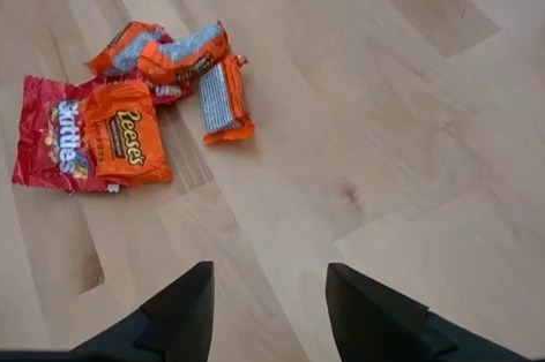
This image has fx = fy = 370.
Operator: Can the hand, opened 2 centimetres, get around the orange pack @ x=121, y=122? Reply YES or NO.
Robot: NO
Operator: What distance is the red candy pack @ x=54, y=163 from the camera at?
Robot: 25.6 centimetres
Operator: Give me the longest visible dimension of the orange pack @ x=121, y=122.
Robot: 7.2 centimetres
